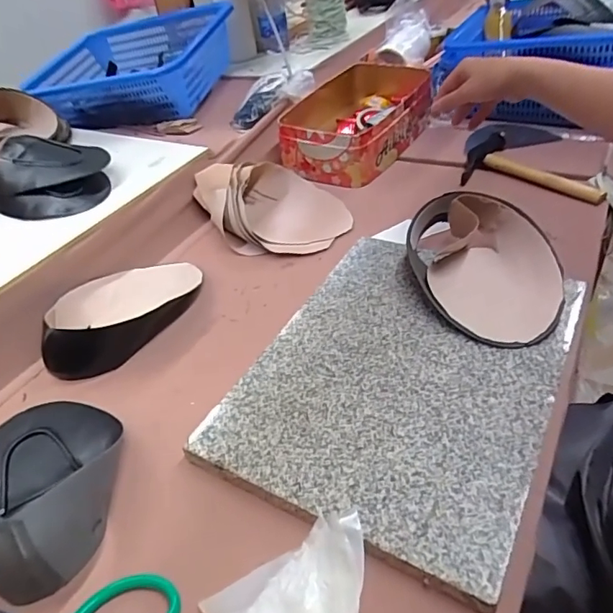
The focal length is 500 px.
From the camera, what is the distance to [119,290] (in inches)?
28.22

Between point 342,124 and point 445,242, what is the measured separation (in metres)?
0.423

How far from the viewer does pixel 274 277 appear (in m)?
0.720

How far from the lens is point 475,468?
438 mm

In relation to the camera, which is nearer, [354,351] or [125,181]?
[354,351]

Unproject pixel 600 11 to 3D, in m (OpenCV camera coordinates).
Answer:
(0.592, -0.593, 1.014)

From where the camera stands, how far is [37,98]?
3.416 ft

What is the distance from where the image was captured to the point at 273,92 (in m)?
0.993

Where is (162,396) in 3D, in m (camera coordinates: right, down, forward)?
(-0.163, 0.101, 0.568)

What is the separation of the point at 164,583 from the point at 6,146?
2.343 ft

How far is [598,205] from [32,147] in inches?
34.88

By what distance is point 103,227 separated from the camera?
719 mm

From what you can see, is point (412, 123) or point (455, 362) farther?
point (412, 123)

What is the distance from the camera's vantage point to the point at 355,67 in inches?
41.51

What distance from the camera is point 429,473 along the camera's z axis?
438 mm

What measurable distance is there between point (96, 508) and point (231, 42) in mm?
1050

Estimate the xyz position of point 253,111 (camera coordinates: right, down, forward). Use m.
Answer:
(-0.105, -0.387, 0.998)

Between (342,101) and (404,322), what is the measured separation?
0.644 metres

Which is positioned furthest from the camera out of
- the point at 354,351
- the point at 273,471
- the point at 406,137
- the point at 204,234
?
the point at 406,137

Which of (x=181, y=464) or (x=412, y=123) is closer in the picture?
(x=181, y=464)

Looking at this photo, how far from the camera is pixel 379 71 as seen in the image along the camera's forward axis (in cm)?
104.8

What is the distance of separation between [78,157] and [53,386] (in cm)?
39.8

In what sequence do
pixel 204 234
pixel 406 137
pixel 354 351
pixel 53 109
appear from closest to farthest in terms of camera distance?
pixel 354 351 → pixel 204 234 → pixel 406 137 → pixel 53 109
